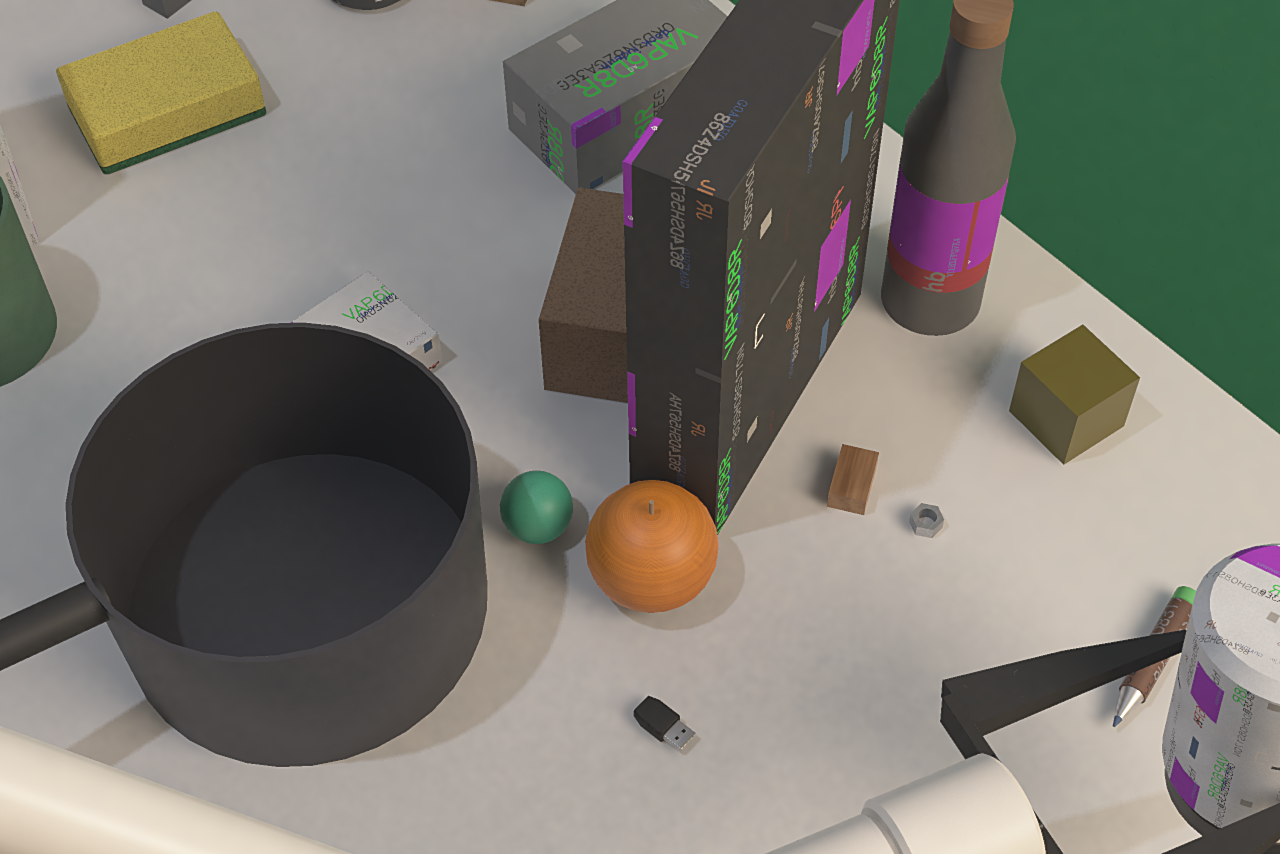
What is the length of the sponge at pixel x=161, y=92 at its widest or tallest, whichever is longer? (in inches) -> approximately 4.5 inches
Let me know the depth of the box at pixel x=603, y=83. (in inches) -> approximately 46.5 inches
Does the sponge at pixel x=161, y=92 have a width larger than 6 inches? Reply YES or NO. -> NO
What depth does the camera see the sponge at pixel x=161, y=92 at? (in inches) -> approximately 47.9 inches
